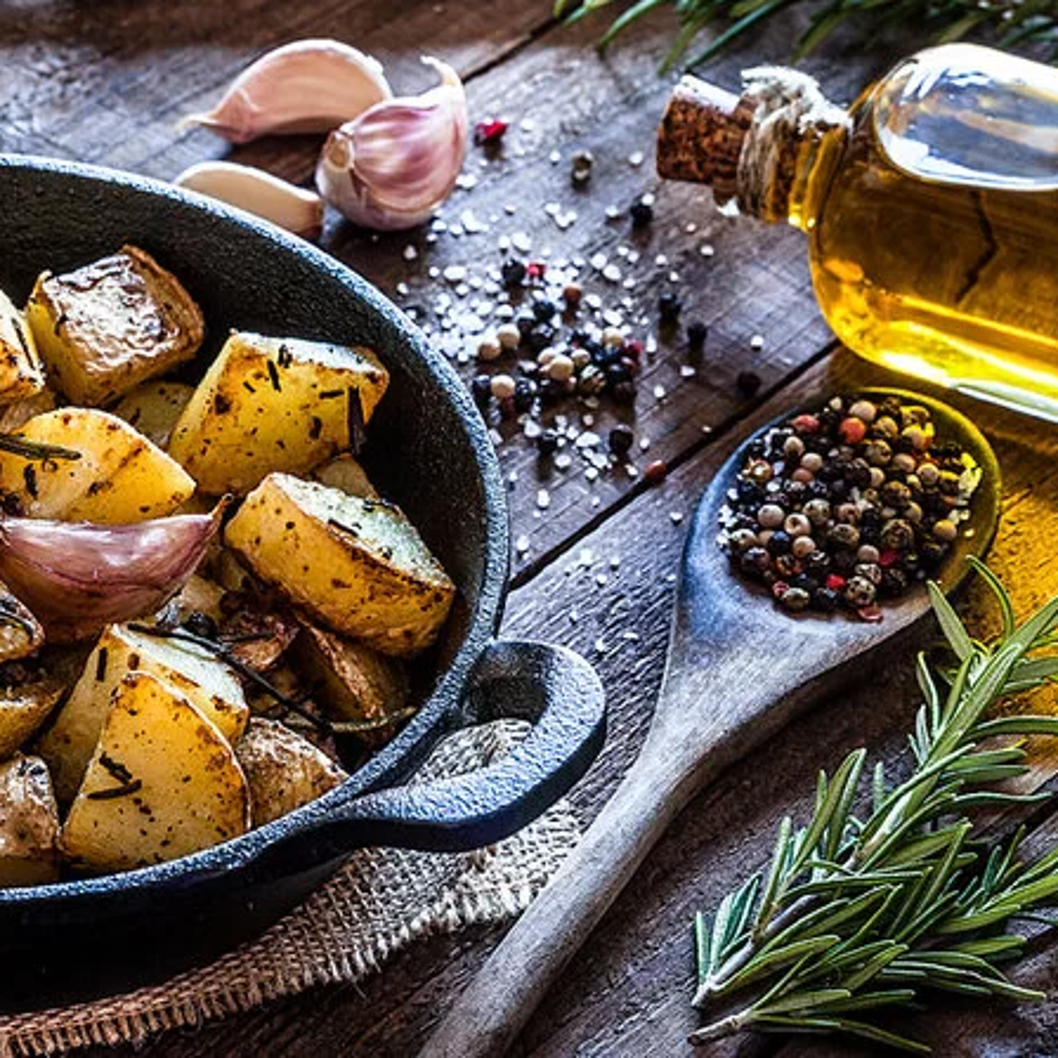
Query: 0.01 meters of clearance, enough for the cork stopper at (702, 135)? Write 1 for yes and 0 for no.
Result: 0
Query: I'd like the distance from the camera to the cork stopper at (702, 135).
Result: 671 millimeters
